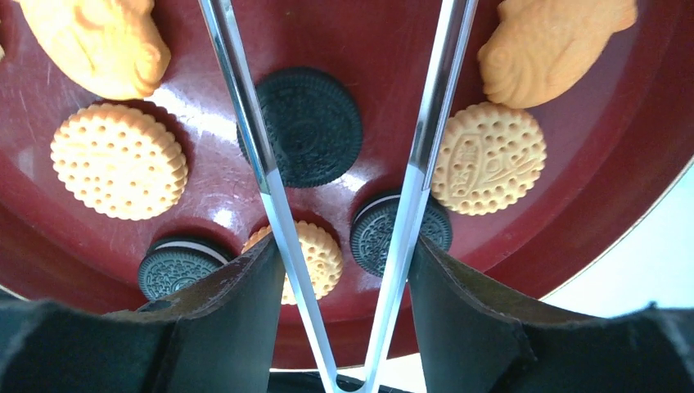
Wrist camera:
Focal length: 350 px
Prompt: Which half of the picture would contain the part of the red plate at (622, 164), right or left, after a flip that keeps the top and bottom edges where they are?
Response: left

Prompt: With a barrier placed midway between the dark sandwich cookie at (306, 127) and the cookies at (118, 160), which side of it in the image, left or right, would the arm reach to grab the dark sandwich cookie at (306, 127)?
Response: right

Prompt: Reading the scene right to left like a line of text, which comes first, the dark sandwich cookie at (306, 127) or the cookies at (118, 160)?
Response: the dark sandwich cookie

